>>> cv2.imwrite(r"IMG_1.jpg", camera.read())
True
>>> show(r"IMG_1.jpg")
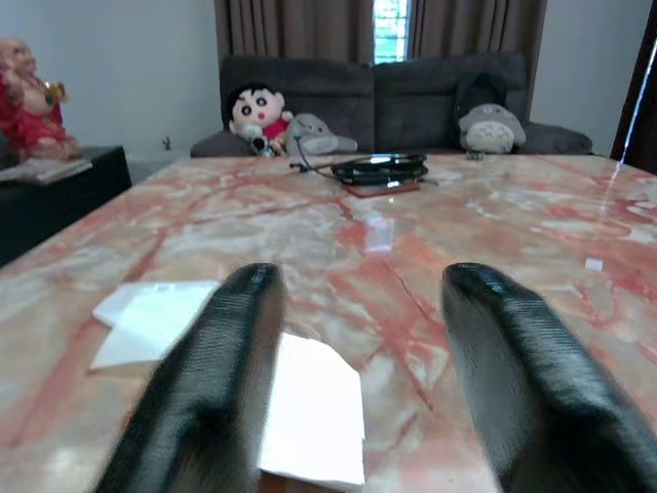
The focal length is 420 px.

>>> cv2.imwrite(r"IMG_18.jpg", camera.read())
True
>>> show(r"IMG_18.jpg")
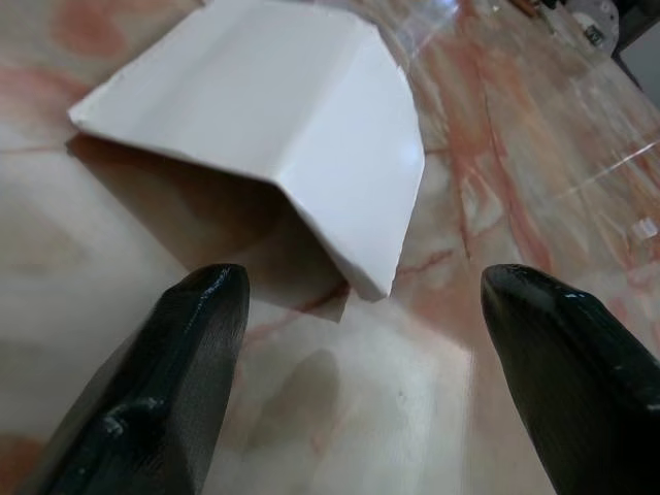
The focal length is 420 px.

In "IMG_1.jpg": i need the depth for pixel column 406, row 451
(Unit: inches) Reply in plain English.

Roughly 8.7 in from the viewpoint.

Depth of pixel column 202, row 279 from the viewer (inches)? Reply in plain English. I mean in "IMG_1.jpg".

Depth: 15.7 in.

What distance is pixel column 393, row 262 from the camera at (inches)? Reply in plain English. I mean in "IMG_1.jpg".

I'd say 16.5 in.

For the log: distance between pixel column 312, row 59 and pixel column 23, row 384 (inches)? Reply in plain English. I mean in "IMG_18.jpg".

I'd say 4.6 in.

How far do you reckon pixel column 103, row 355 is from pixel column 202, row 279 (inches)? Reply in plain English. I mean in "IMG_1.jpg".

~4.6 in

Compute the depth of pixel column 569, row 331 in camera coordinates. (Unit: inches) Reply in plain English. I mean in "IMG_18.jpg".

It's about 2.6 in away.

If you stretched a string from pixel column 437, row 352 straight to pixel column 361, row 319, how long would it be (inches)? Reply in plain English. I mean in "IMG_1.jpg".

It comes to 2.6 in.

